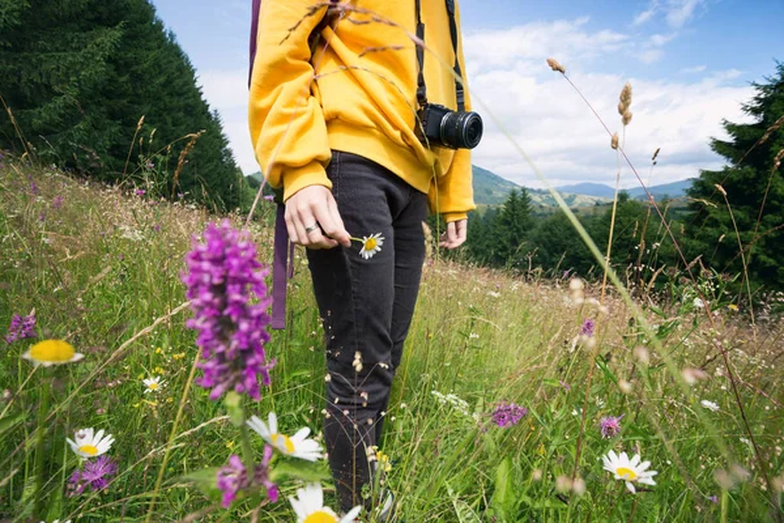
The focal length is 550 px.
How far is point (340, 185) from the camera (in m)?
1.084
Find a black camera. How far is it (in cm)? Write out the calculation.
Location: (450, 127)
Edges: (418, 122), (481, 134)
Span in the image = √((481 - 418)² + (134 - 122)²) = 64 px
Physical span ≈ 13.2 cm
Distance from the camera = focal length · physical span / span in the image = 550 · 13.2 / 64 = 113.4 cm
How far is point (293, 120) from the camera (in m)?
1.049
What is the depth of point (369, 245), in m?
1.081
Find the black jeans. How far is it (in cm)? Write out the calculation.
Location: (365, 309)
Edges: (344, 510), (378, 165)
Span in the image = √((378 - 344)² + (510 - 165)²) = 347 px
Physical span ≈ 69.9 cm
Distance from the camera = focal length · physical span / span in the image = 550 · 69.9 / 347 = 110.8 cm
